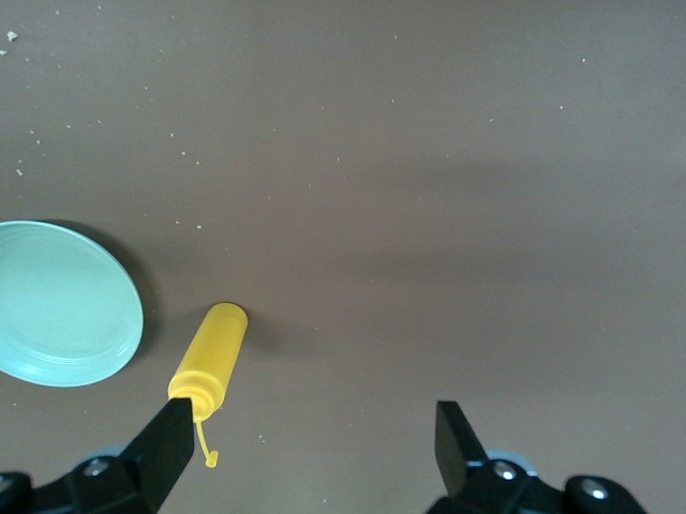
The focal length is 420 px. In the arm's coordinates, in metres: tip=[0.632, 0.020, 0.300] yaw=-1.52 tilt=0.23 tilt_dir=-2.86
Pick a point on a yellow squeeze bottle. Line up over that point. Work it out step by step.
Yellow squeeze bottle: at (210, 360)
Going straight down, the gripper lands at: (317, 222)
Gap right in the image ≈ -0.100 m
Gap up in the image ≈ -0.098 m
Image right, in the arm's axes = (cos(yaw), sin(yaw)) = (cos(-1.52), sin(-1.52)) = (0.051, -0.999)
Image up, in the arm's axes = (-sin(yaw), cos(yaw)) = (0.999, 0.051)
Move = gap right × image right + gap up × image up = -0.100 × (0.051, -0.999) + (-0.098) × (0.999, 0.051) = (-0.103, 0.095) m
Goal = tip + move = (0.632, 0.020) + (-0.103, 0.095) = (0.529, 0.115) m
Length of the move = √((-0.103)² + 0.095²) = 0.140 m
Lined up to begin with (within 0.02 m)? 0.140 ≥ 0.02, so no
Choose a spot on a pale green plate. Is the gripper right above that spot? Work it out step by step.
Pale green plate: at (59, 306)
Going straight down, the gripper lands at: (317, 222)
Gap right in the image ≈ -0.291 m
Gap up in the image ≈ -0.088 m
Image right, in the arm's axes = (cos(yaw), sin(yaw)) = (cos(-1.52), sin(-1.52)) = (0.051, -0.999)
Image up, in the arm's axes = (-sin(yaw), cos(yaw)) = (0.999, 0.051)
Move = gap right × image right + gap up × image up = -0.291 × (0.051, -0.999) + (-0.088) × (0.999, 0.051) = (-0.103, 0.286) m
Goal = tip + move = (0.632, 0.020) + (-0.103, 0.286) = (0.529, 0.306) m
Length of the move = √((-0.103)² + 0.286²) = 0.304 m
Lined up (within 0.02 m)? 0.304 ≥ 0.02, so no
